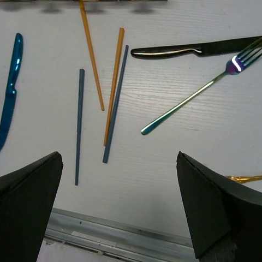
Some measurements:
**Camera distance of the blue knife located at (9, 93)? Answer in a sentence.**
The blue knife located at (9, 93) sits about 37 cm away.

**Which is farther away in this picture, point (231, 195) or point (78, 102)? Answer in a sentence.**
Point (78, 102) sits farther back.

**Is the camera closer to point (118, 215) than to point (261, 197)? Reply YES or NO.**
NO

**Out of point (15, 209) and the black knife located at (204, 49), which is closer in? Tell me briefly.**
Looks like point (15, 209).

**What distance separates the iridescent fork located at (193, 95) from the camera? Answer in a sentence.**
It's 32 cm away.

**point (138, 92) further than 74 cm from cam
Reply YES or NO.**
NO

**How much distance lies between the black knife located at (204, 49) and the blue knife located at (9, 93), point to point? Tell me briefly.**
Approximately 33 cm.

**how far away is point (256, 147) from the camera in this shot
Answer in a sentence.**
It's 30 cm away.

